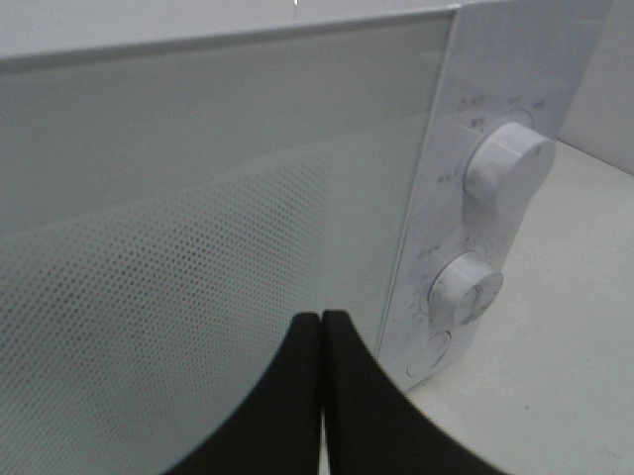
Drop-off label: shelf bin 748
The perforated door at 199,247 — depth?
roughly 12.8 cm
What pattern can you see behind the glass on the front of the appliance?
A grid of tiny dots
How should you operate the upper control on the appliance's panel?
Grip its sides and turn gently
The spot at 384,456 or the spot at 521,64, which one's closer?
the spot at 384,456
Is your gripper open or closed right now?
My gripper looks closed, with its dark fingers meeting at the tip.
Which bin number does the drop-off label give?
The label gives bin number 748.
